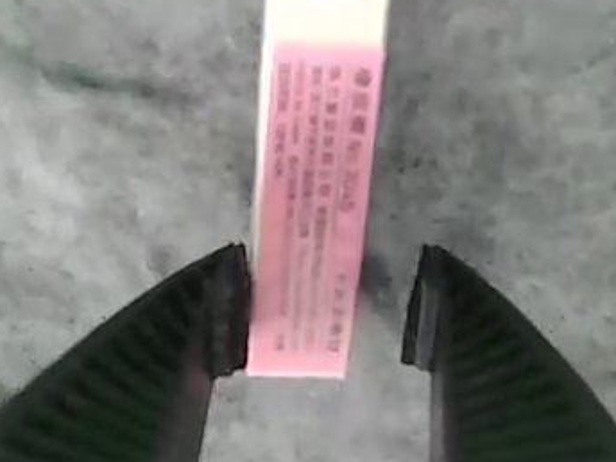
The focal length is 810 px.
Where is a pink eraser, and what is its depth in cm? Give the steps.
Location: (323, 167)
Endpoints: (256, 170), (369, 178)
Size in pixels = √((369 − 256)² + (178 − 170)²) = 113 px
Physical size ≈ 1.6 cm
Distance = focal length × physical size ÷ size in pixels = 810 × 1.6 ÷ 113 = 11.5 cm
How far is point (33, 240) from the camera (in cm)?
13.4
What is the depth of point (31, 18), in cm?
11.9
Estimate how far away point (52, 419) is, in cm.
9.1
